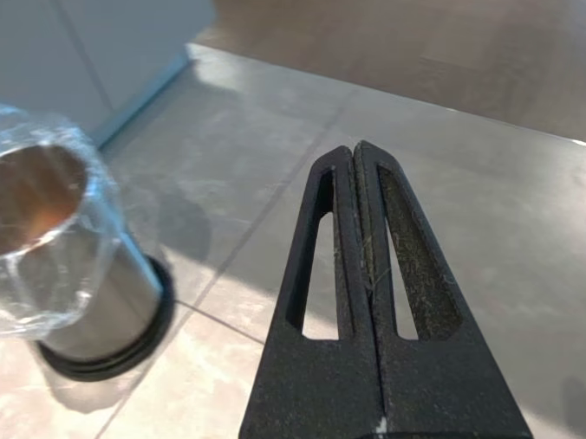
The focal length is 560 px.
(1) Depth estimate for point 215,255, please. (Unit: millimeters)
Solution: It's roughly 961 mm from the lens.
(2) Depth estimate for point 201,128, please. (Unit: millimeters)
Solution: It's roughly 1160 mm from the lens.
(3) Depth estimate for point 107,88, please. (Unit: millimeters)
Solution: It's roughly 1041 mm from the lens.
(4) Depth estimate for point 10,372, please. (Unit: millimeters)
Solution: It's roughly 885 mm from the lens.
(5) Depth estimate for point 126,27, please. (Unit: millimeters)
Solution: It's roughly 1021 mm from the lens.
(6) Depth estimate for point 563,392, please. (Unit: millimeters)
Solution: It's roughly 740 mm from the lens.
